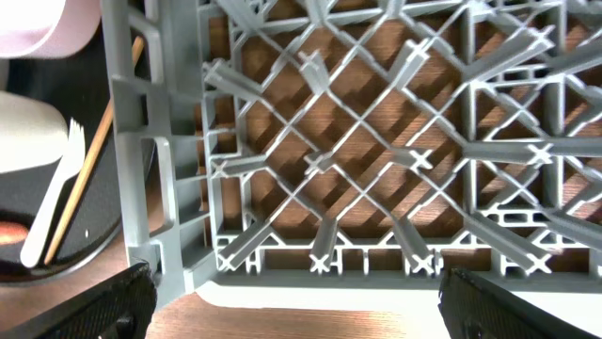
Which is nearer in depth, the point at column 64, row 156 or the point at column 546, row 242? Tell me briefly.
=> The point at column 546, row 242 is closer to the camera.
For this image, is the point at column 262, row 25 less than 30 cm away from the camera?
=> yes
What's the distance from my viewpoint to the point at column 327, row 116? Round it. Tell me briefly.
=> Roughly 25 cm.
